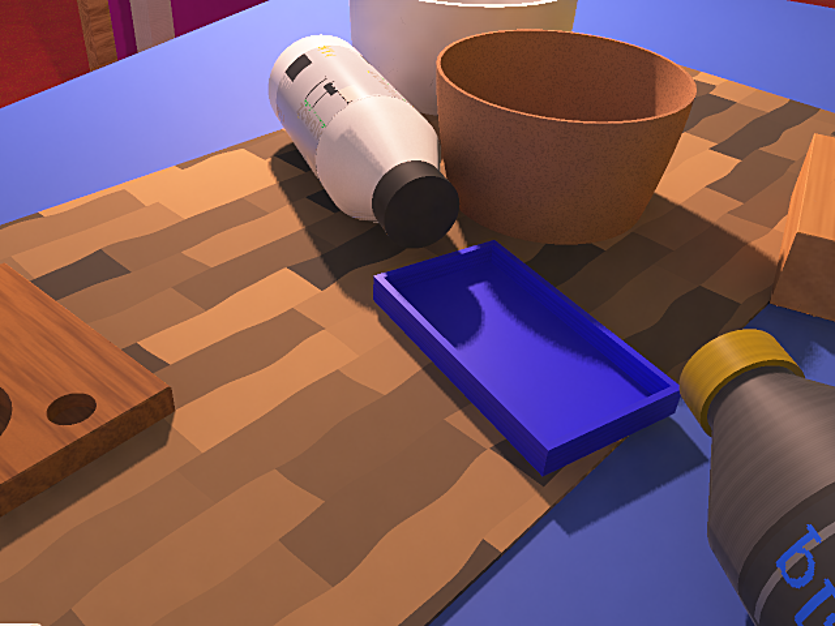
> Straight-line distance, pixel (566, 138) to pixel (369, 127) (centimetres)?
7
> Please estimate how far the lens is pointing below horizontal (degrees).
36
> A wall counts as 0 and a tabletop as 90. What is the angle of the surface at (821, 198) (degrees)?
90
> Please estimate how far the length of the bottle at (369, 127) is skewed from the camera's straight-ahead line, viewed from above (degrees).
25
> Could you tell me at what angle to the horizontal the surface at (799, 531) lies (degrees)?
56
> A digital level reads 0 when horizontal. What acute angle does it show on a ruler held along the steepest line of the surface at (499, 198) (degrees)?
78
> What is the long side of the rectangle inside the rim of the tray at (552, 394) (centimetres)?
9
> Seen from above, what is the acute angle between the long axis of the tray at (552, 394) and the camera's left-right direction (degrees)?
58
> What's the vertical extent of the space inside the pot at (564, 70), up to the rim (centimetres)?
5
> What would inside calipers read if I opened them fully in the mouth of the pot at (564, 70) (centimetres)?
10
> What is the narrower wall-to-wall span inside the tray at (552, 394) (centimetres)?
5
